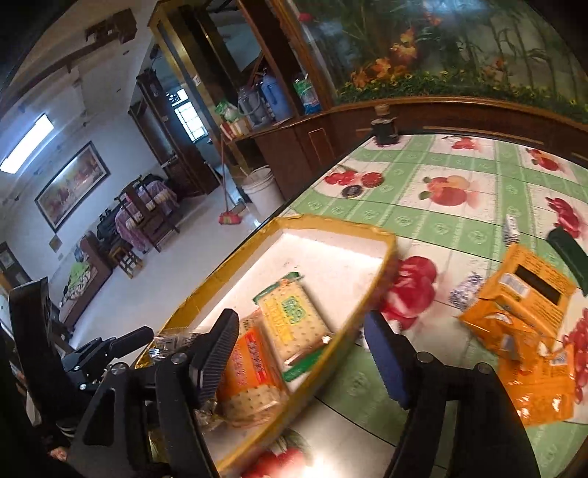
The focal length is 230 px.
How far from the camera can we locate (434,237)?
225 mm

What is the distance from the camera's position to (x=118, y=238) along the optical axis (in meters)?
2.843

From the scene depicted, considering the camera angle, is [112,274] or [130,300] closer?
[130,300]

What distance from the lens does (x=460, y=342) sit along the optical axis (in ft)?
0.459

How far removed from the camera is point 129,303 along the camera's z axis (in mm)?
2037

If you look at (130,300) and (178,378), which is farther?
(130,300)

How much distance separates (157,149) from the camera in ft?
11.957

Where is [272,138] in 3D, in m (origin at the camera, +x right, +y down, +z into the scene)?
(-0.187, -0.791, 1.413)

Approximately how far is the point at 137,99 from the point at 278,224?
493.8 cm

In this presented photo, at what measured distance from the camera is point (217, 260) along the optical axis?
1871 mm

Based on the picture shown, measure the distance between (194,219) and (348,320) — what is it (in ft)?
10.422

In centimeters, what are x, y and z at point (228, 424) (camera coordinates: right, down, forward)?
(-6.6, 15.8, 15.7)

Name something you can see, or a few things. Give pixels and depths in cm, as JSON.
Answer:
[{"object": "bench", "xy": [459, 221], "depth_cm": 22.4}]

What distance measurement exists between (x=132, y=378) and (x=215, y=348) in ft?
0.125

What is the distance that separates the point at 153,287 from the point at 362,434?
2.513 m

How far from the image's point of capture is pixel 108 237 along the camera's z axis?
10.598 feet

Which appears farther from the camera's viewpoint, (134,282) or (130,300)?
(134,282)

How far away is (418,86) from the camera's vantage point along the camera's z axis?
0.780 metres
